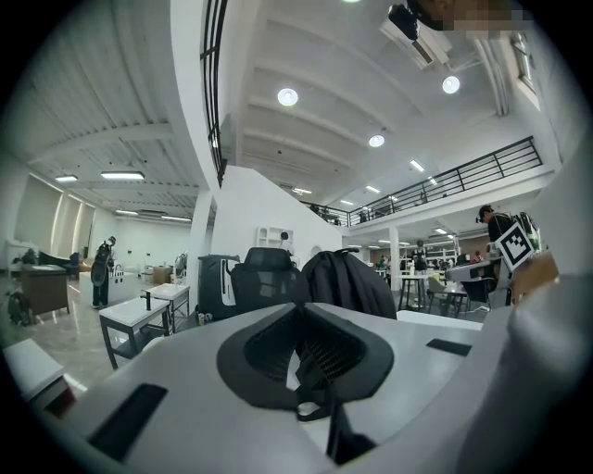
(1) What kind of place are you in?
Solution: I am in a large, open indoor workspace with an upper level.
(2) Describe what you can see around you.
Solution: I see a wide, fisheye view of a bright indoor space with white walls, a high ceiling and an upper level with black railings. Close to me is a pale surface with a black ribbed object, and behind it are a dark chair and a bulky black item. Tables and other furniture are spread around the room, with people towards the right.
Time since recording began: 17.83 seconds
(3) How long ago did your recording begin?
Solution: 17.83 seconds ago
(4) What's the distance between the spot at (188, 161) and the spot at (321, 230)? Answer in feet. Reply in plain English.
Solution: The straight-line distance between the spot at (188, 161) and the spot at (321, 230) is 11.8 feet.
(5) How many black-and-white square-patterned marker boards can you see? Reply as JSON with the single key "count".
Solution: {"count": 1}
